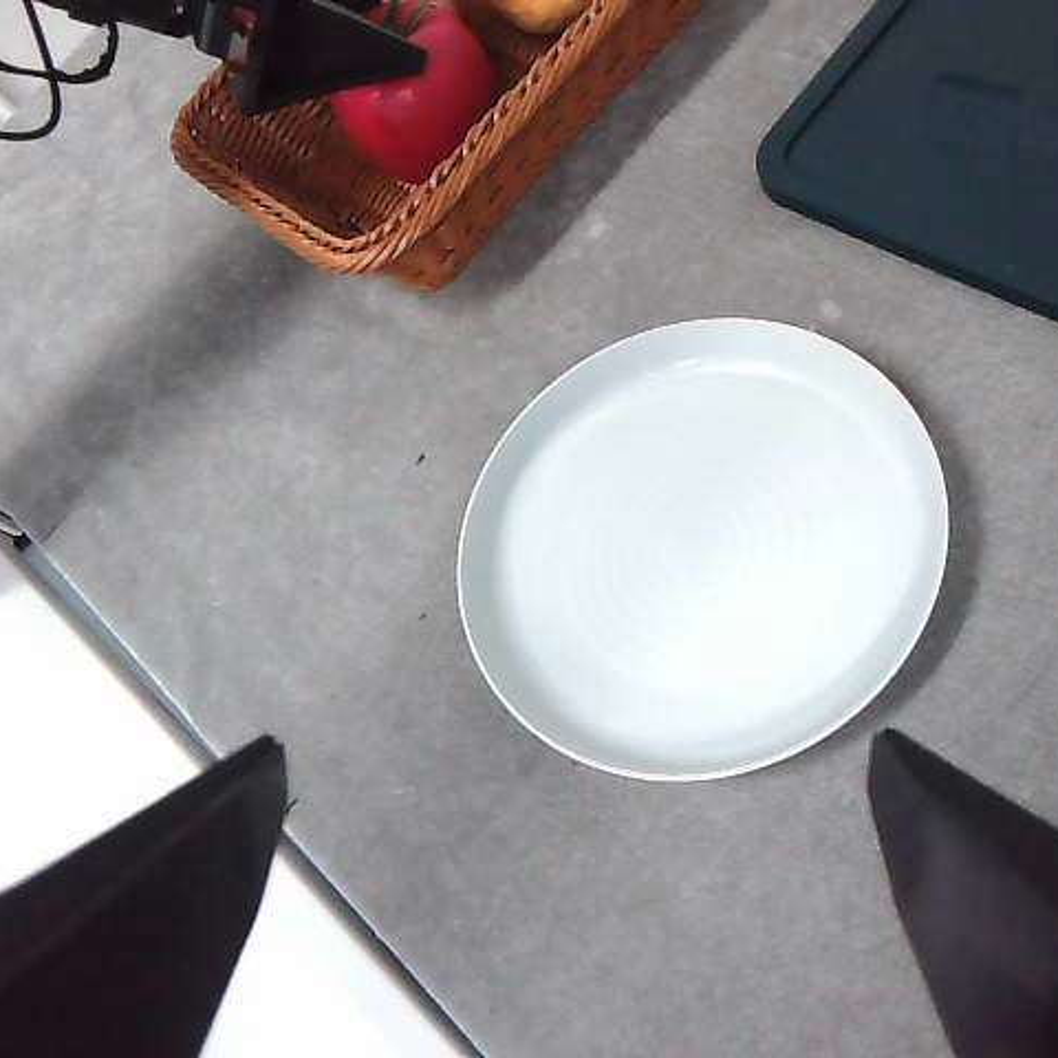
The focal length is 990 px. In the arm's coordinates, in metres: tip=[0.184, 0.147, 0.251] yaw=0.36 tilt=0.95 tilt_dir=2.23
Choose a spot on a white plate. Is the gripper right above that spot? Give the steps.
White plate: pixel (704, 549)
Where the gripper would land: (855, 963)
Offset right in the image ≈ -0.035 m
Offset up in the image ≈ 0.145 m
Image right, in the arm's axes = (cos(yaw), sin(yaw)) = (cos(0.36), sin(0.36)) = (0.936, 0.352)
Image up, in the arm's axes = (-sin(yaw), cos(yaw)) = (-0.352, 0.936)
Move = offset right × image right + offset up × image up = -0.035 × (0.936, 0.352) + 0.145 × (-0.352, 0.936) = (-0.084, 0.123) m
Goal = tip + move = (0.184, 0.147) + (-0.084, 0.123) = (0.100, 0.270) m
Length of the move = √((-0.084)² + 0.123²) = 0.149 m
Lined up (within 0.02 m)? 0.149 ≥ 0.02, so no
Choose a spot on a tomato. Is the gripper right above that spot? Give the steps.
Tomato: pixel (406, 122)
Where the gripper would land: (855, 963)
Offset right in the image ≈ -0.148 m
Offset up in the image ≈ 0.359 m
Image right, in the arm's axes = (cos(yaw), sin(yaw)) = (cos(0.36), sin(0.36)) = (0.936, 0.352)
Image up, in the arm's axes = (-sin(yaw), cos(yaw)) = (-0.352, 0.936)
Move = offset right × image right + offset up × image up = -0.148 × (0.936, 0.352) + 0.359 × (-0.352, 0.936) = (-0.265, 0.284) m
Goal = tip + move = (0.184, 0.147) + (-0.265, 0.284) = (-0.081, 0.431) m
Length of the move = √((-0.265)² + 0.284²) = 0.388 m
Lined up (within 0.02 m)? 0.388 ≥ 0.02, so no
